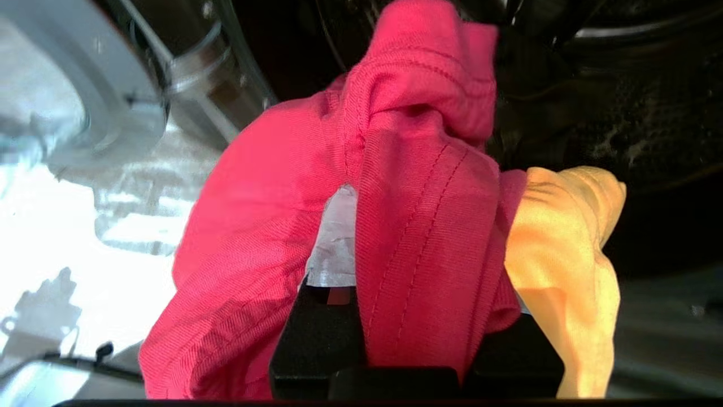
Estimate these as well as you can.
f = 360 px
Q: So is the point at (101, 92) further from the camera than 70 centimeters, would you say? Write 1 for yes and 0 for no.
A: 0
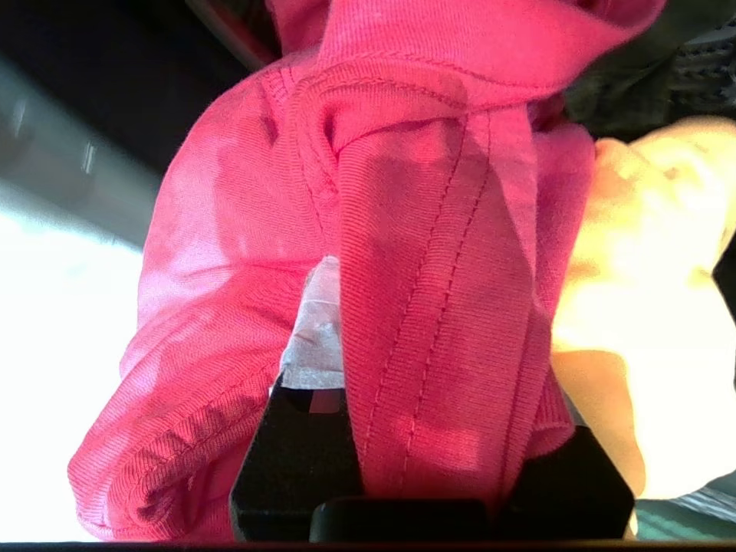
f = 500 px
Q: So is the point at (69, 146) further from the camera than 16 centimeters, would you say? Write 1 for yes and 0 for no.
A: 1
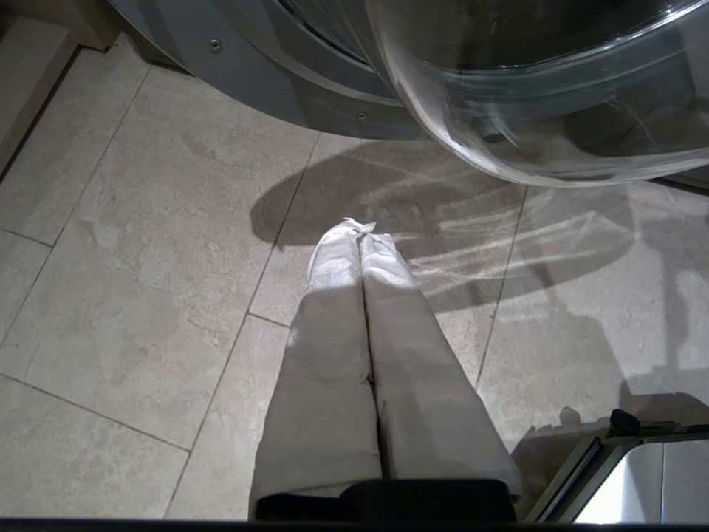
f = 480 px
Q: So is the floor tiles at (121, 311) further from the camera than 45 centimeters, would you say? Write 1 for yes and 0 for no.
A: 1
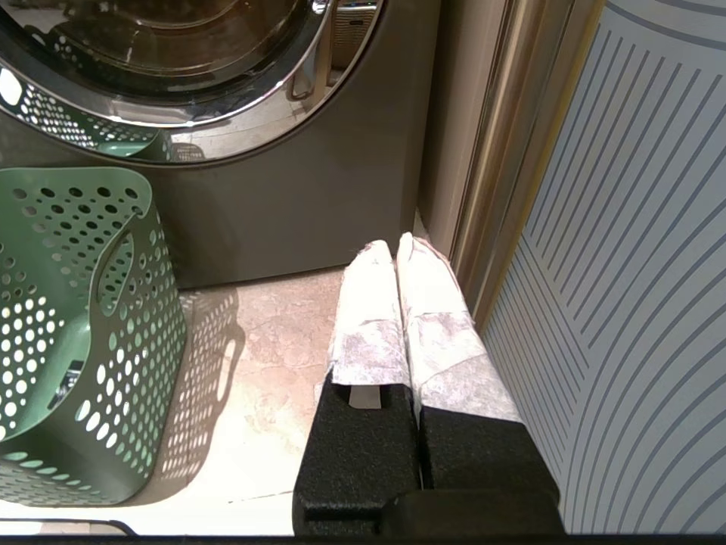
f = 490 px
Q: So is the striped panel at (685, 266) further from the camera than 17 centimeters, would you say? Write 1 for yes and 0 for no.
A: 1
